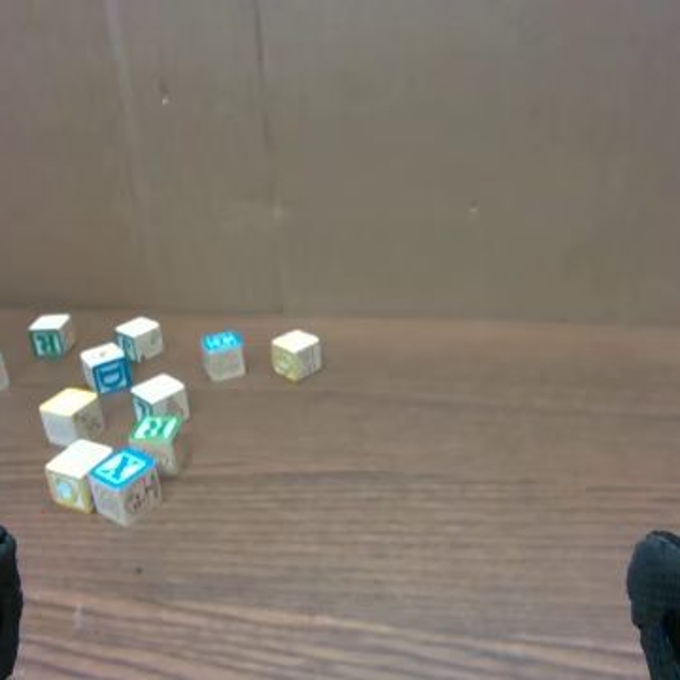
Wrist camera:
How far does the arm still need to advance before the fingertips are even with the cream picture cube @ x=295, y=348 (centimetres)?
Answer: 39.2 cm ahead.
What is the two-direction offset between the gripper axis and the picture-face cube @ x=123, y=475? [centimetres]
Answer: To center the picture-face cube @ x=123, y=475 on the tool axis, the gripper moves 13.1 cm to the left and 15.7 cm down.
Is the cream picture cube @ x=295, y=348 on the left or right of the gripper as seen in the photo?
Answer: I'd say left.
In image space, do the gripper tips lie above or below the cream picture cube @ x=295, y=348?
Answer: In the picture, the gripper tips are below the cream picture cube @ x=295, y=348.
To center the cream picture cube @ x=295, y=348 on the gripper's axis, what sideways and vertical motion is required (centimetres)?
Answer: The in-plane displacement from the gripper axis to the cream picture cube @ x=295, y=348 amounts to 3.8 cm to the left and 15.0 cm down.
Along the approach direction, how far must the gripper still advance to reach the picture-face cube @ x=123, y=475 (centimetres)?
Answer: 22.8 cm in the pointing direction.
